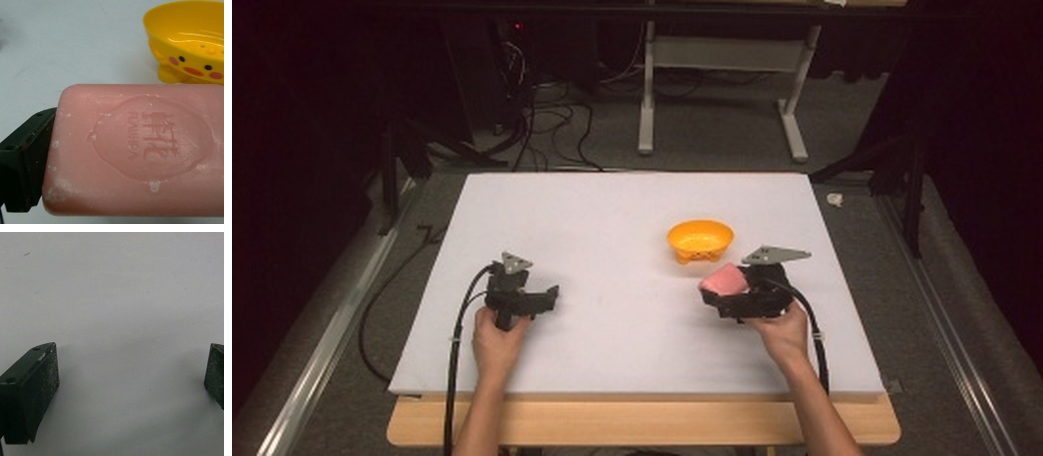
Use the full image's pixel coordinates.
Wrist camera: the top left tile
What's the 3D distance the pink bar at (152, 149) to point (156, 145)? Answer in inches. Approximately 0.1 inches
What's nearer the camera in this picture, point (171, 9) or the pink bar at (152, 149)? The pink bar at (152, 149)
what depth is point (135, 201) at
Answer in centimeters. Approximately 6.4 centimeters
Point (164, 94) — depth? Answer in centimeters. Approximately 8.1 centimeters
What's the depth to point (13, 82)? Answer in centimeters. Approximately 25.5 centimeters
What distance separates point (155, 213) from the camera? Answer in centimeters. Approximately 6.4 centimeters
